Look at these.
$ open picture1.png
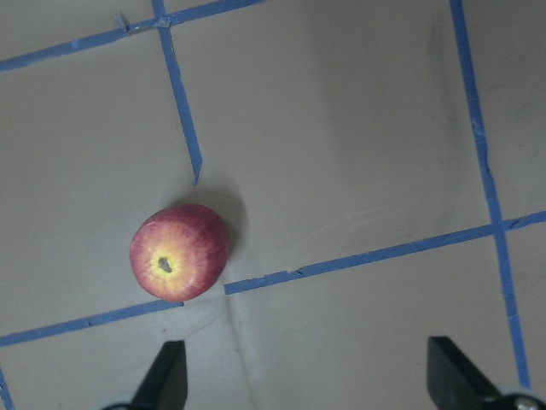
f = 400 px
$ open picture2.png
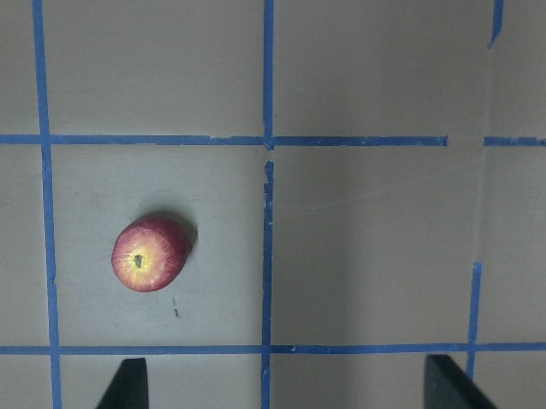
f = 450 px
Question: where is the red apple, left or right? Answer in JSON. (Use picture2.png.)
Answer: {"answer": "left"}

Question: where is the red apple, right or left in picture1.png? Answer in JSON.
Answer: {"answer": "left"}

